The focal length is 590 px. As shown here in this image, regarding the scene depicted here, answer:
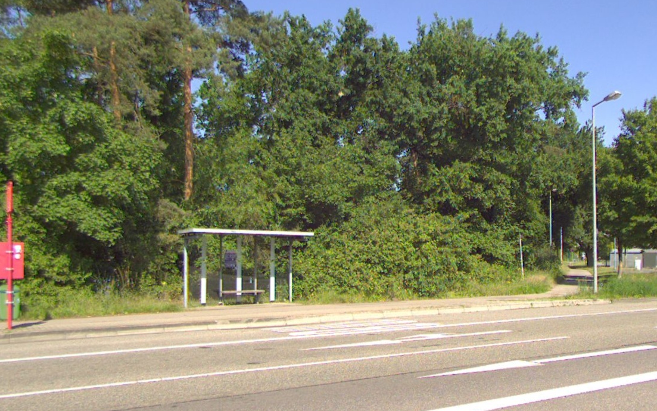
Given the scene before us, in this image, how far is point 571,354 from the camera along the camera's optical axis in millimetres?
7949

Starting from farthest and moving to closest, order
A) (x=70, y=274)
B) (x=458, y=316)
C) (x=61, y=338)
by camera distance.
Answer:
1. (x=70, y=274)
2. (x=458, y=316)
3. (x=61, y=338)

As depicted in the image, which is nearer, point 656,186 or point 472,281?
point 472,281

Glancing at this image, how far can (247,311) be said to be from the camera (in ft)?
47.7

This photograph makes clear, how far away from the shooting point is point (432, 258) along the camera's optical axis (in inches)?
886

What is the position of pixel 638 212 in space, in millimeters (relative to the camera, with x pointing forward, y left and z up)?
(29148, -15658, -360)

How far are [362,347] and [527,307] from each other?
30.4 feet

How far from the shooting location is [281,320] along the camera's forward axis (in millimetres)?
13991

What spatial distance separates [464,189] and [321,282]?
12459mm

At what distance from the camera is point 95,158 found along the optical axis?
17876 mm

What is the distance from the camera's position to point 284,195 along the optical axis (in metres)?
24.8

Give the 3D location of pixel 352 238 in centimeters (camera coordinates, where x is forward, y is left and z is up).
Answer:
(2362, -97, -130)

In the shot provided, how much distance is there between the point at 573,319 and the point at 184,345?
846 cm

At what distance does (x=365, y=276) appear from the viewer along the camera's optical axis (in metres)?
21.6

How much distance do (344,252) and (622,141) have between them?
18.9 m

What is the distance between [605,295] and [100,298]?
1708 cm

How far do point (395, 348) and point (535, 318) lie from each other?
5595mm

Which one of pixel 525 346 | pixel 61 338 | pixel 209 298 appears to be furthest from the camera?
pixel 209 298

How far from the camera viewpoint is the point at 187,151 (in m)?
25.4

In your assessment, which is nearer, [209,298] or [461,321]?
[461,321]

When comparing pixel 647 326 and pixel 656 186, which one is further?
pixel 656 186

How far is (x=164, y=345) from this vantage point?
968 cm

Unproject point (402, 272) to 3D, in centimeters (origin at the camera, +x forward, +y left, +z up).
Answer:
(2253, -288, -249)
